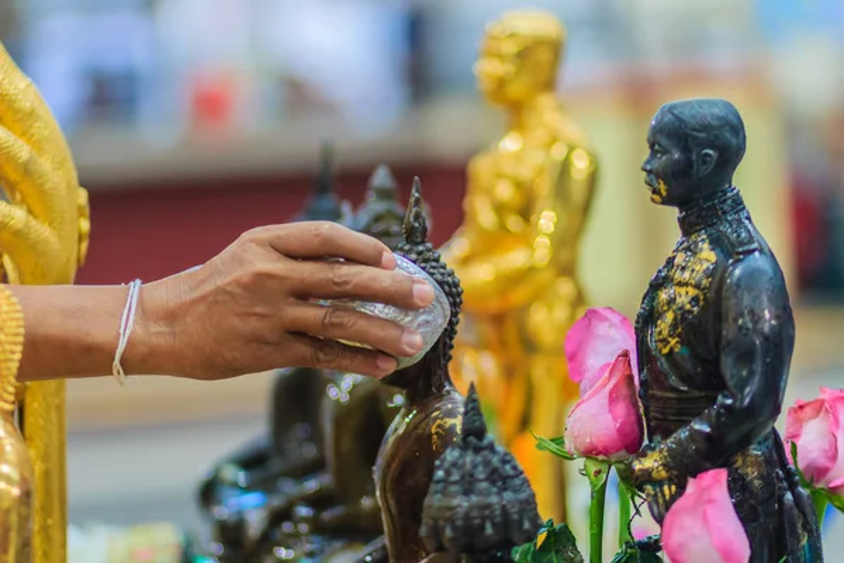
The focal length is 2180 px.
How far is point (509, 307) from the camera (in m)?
1.726
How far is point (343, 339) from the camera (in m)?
1.156
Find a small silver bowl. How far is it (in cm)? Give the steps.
Location: (405, 317)
Opposite edges: (321, 301), (448, 320)
Apparent span = sqrt((448 - 321)^2 + (320 - 301)^2) = 128 px
Real span ≈ 6.9 cm
Distance = focal length * real span / apparent span = 2180 * 6.9 / 128 = 117.5 cm
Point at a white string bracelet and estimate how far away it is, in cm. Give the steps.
Location: (125, 330)
Opposite edges: (117, 382), (135, 280)
Apparent span = sqrt((135 - 117)^2 + (382 - 280)^2) = 104 px
Real span ≈ 5.6 cm
Distance = focal length * real span / apparent span = 2180 * 5.6 / 104 = 117.4 cm
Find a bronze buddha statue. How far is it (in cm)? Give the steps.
Location: (284, 406)
Opposite edges: (237, 532), (329, 147)
Apparent span = sqrt((329 - 237)^2 + (532 - 147)^2) = 396 px
Real span ≈ 31.1 cm
Distance = focal length * real span / apparent span = 2180 * 31.1 / 396 = 171.2 cm
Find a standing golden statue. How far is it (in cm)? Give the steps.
Location: (523, 248)
Opposite edges: (528, 11), (540, 510)
Apparent span = sqrt((540 - 528)^2 + (510 - 11)^2) = 499 px
Real span ≈ 39.7 cm
Distance = focal length * real span / apparent span = 2180 * 39.7 / 499 = 173.4 cm
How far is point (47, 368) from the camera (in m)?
1.188
